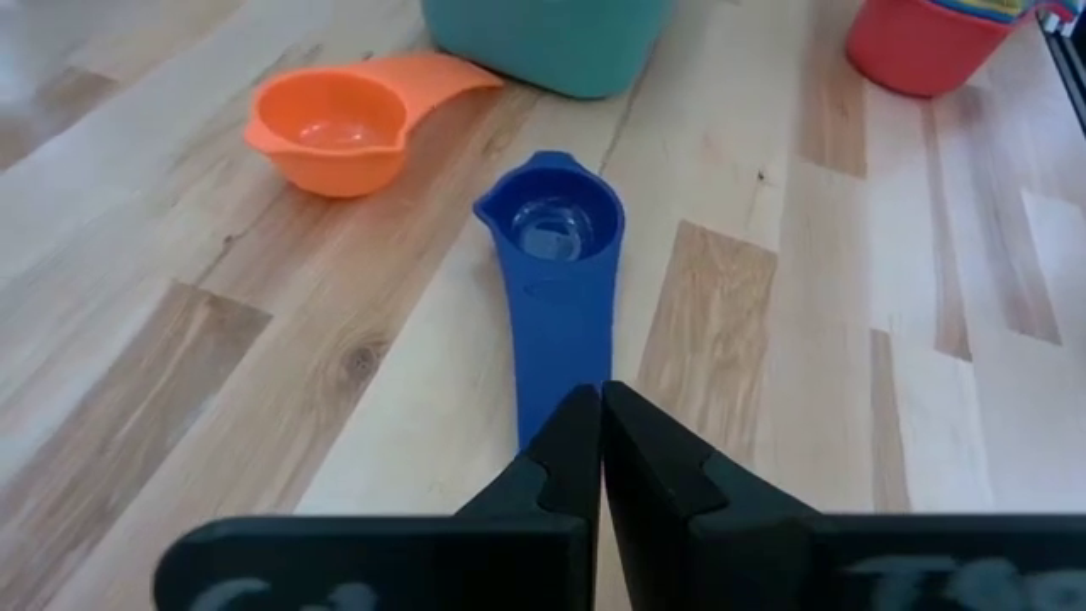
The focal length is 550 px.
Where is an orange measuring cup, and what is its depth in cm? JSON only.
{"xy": [336, 112], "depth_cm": 23.6}
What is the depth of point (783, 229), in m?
0.258
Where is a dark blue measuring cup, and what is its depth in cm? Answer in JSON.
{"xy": [548, 211], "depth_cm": 23.1}
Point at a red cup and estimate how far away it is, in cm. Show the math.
Pixel: (922, 44)
Endpoints: (852, 28), (981, 65)
Apparent size = √((981 − 852)² + (65 − 28)²) = 134 px
True size ≈ 7.7 cm
Distance = focal length × true size / apparent size = 550 × 7.7 / 134 = 31.6 cm
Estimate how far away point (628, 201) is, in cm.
25.6
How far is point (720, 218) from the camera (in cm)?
25.7
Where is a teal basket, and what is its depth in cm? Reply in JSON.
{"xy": [570, 44], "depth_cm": 26.0}
